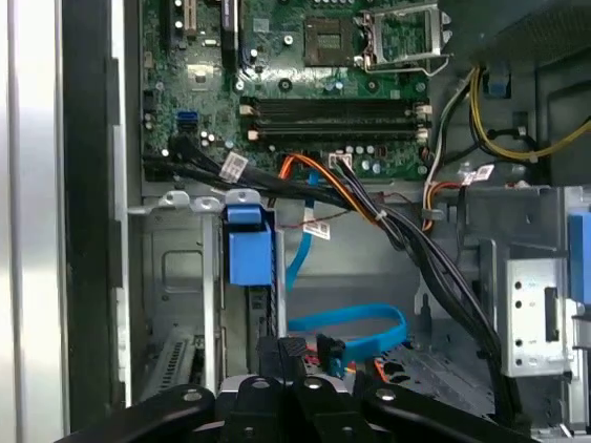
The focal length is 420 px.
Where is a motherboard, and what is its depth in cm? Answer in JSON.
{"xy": [277, 48], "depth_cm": 35.2}
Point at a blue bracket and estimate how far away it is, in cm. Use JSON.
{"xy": [247, 225], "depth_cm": 21.1}
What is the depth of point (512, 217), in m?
0.26
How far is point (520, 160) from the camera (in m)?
0.32
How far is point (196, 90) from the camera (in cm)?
34.7
